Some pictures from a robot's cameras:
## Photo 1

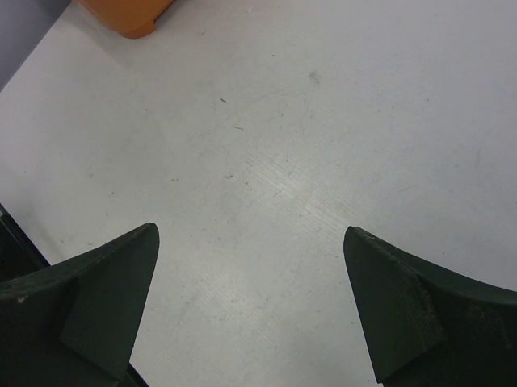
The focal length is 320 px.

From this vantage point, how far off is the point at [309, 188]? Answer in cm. 38.8
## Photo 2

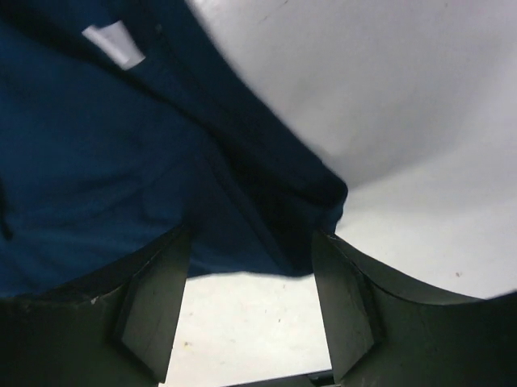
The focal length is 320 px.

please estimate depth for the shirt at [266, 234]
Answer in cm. 15.3
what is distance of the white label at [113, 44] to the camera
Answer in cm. 10.6
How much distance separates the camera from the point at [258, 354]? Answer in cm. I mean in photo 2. 28.9
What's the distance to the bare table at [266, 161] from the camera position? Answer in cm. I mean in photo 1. 41.0
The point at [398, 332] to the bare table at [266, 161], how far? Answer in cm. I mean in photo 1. 32.8
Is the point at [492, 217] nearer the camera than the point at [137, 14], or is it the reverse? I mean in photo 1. point at [492, 217]
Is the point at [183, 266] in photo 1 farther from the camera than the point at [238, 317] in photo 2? yep
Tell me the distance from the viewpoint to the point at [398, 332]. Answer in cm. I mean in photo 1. 9.4
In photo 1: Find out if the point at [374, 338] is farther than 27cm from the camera nope
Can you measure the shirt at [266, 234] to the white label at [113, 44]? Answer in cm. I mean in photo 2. 10.0
